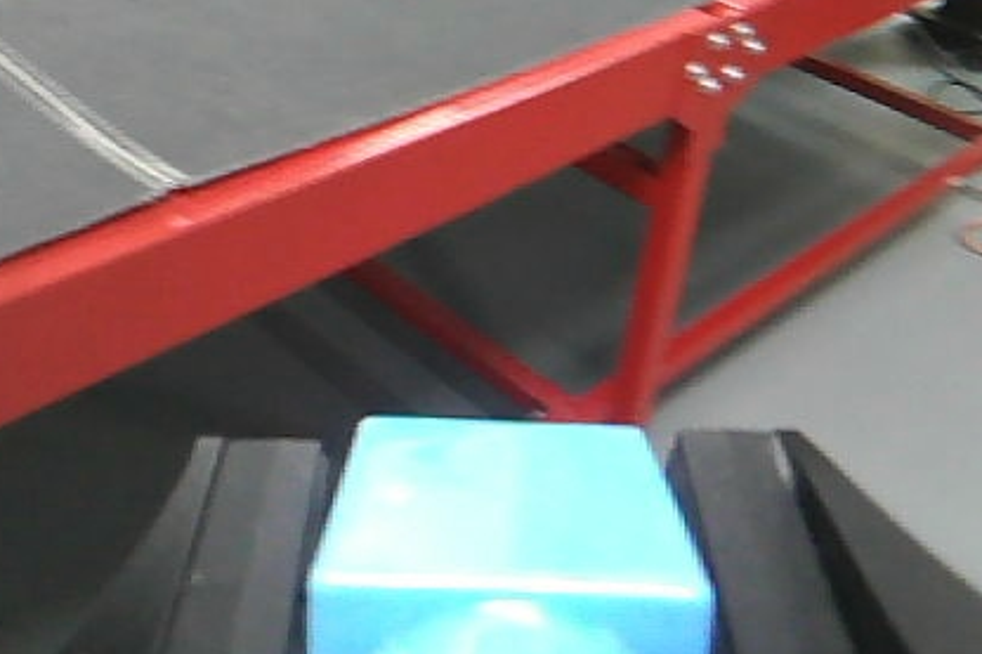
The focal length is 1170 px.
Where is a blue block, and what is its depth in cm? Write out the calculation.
Location: (511, 596)
Edges: (310, 613), (711, 613)
Size in the image = 711 - 310 = 401 px
Real size ≈ 3.1 cm
Depth = focal length * real size / size in the image = 1170 * 3.1 / 401 = 9.0 cm
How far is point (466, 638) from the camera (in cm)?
8.7
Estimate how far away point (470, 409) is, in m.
1.723
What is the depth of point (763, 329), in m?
1.944
